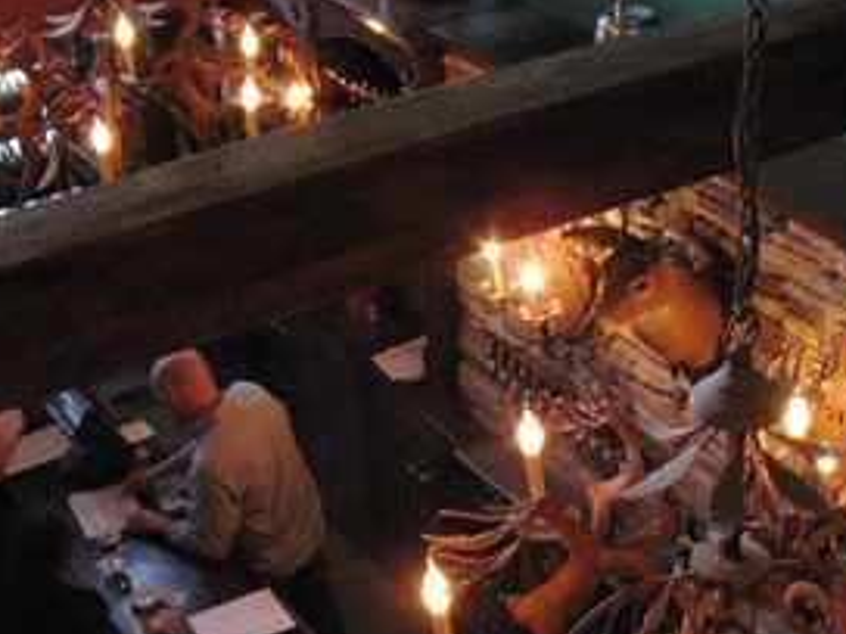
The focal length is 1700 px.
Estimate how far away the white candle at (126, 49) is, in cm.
491.0
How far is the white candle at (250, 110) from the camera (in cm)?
552.9
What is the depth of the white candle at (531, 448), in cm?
362.6
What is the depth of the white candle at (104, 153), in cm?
522.3
